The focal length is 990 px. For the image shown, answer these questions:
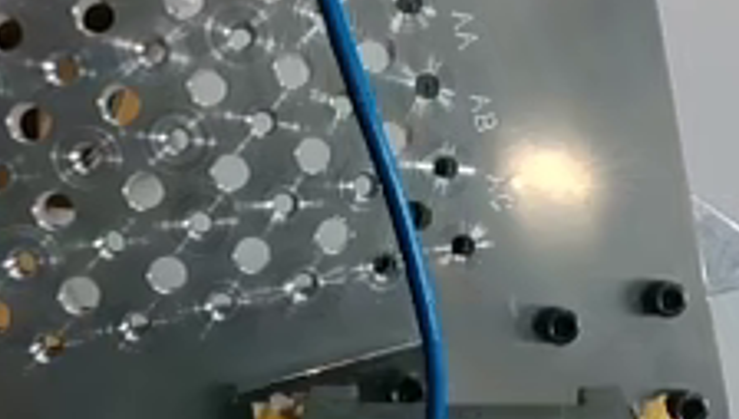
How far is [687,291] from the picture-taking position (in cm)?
25.3

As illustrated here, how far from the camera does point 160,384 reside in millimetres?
237

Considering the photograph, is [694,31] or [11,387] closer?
[11,387]

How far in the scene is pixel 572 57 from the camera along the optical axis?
247 millimetres

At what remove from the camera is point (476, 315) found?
0.246 meters

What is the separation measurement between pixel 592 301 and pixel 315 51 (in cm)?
9.3

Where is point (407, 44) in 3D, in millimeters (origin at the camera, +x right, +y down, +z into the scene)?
(9, -39, 242)

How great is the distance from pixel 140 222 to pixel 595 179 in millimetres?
111

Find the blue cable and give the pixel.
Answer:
(394, 183)

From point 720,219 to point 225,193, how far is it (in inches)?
5.29

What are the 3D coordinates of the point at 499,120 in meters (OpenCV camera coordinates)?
(0.032, -0.022, 0.246)

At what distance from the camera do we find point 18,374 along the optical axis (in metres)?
0.233

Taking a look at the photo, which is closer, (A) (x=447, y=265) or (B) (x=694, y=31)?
(A) (x=447, y=265)

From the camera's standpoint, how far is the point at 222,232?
238 mm

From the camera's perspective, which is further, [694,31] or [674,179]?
[694,31]

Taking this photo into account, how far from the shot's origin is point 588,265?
0.250 metres

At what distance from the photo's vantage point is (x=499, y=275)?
247 mm

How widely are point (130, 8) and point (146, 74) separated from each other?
0.015 meters
